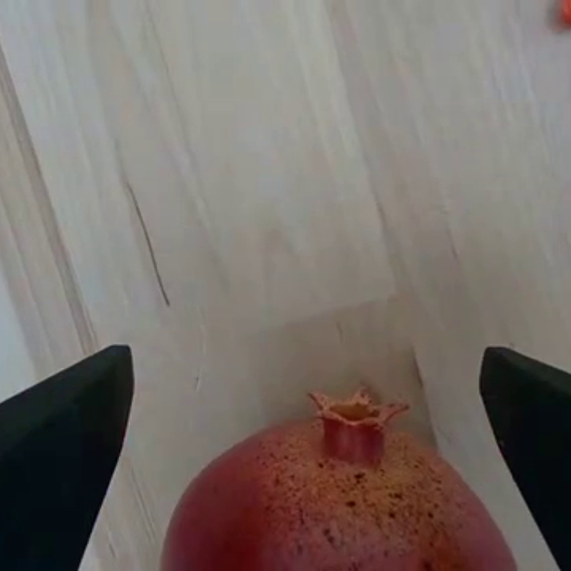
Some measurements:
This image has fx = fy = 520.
Input: Say how far the tool tip is from the red pomegranate near (327,497). Report lengths in inches. A rough figure will do.
Output: Approx. 1 in.
